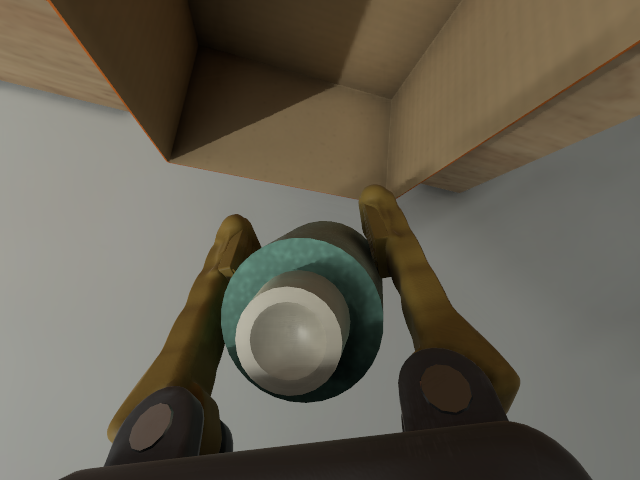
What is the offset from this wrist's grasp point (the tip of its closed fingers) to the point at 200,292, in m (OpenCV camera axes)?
(-0.038, 0.027, -0.040)

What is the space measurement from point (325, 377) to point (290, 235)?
0.045m

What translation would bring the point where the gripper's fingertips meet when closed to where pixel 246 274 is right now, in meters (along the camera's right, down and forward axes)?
(-0.015, 0.018, -0.059)

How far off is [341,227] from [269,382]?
88 millimetres

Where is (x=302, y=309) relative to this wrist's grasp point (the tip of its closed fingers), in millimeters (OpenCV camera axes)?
(2, 24, -76)

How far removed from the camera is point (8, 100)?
12.14 inches

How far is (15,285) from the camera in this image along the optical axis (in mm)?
281

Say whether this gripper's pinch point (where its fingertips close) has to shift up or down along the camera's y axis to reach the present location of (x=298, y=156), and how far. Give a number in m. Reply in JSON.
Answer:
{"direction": "up", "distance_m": 0.066}

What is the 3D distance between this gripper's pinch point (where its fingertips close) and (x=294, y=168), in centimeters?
10.6

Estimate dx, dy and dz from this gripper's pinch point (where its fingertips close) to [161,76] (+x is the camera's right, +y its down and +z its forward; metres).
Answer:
(-0.098, -0.100, 0.034)

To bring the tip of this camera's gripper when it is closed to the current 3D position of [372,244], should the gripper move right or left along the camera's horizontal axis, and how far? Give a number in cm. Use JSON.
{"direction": "right", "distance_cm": 2.7}

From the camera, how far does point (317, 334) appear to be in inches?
2.38

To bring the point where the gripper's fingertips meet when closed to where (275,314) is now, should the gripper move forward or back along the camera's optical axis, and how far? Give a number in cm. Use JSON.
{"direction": "back", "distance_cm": 7.4}

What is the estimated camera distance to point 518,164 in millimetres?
354

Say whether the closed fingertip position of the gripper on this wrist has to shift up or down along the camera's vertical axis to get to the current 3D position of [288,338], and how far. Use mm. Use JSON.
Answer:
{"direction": "down", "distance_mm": 32}

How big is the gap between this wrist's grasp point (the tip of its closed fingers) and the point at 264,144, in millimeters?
122

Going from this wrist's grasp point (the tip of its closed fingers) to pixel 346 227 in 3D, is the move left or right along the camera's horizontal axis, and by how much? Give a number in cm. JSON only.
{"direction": "right", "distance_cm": 2.2}

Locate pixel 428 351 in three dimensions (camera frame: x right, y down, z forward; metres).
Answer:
(0.024, 0.025, 0.058)

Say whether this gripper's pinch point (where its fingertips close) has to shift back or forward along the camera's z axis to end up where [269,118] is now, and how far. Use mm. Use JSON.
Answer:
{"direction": "forward", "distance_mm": 92}

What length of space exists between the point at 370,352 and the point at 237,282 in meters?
0.044
